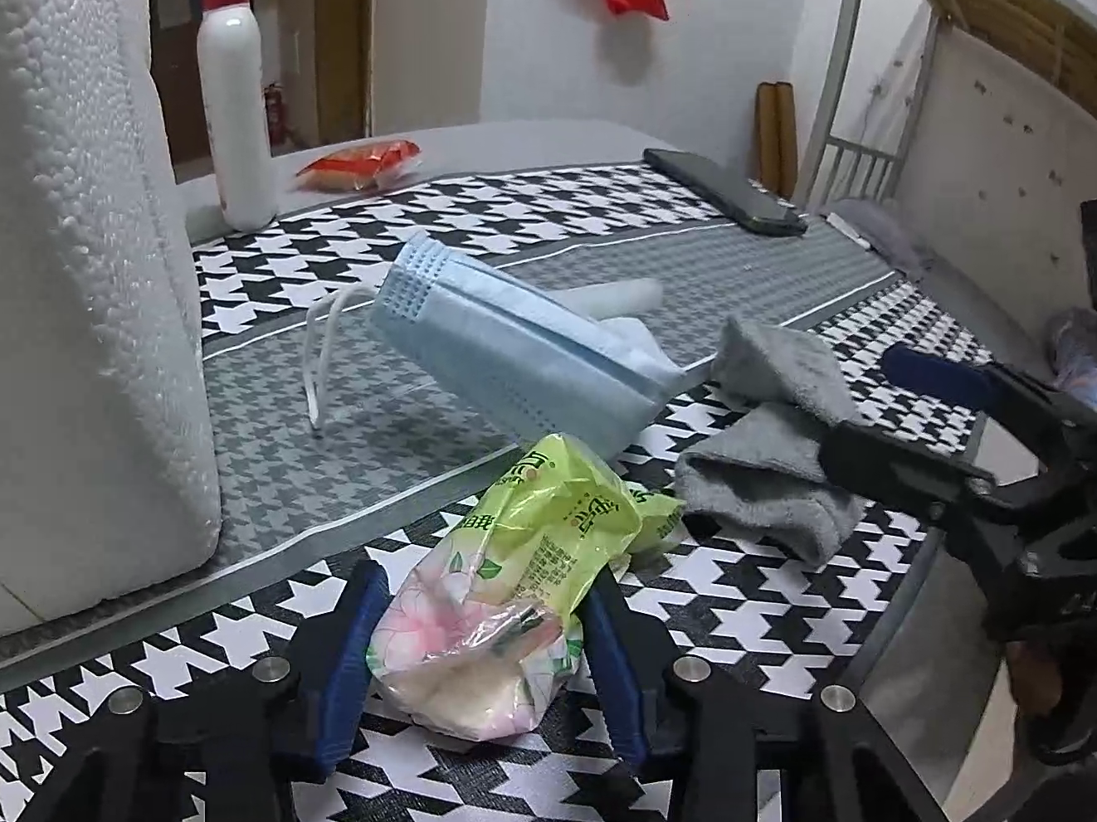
Can you estimate how wide the blue face mask at (x=542, y=369) actually is, in centimeters? A rough figure will do.

around 4 centimeters

I'd like the real length of the blue face mask at (x=542, y=369), please. (in centimeters) A rough figure will do.

around 9 centimeters

how far between the blue face mask at (x=542, y=369) and the foam box at (x=53, y=425)
(in centimeters) A rough figure will do.

around 12 centimeters

Estimate how far from the lens the blue face mask at (x=542, y=369) is. (in centimeters) A rough figure will do.

around 14 centimeters

Need to know the nearer one: the grey cloth at (x=758, y=474) or the foam box at (x=53, y=425).

the foam box

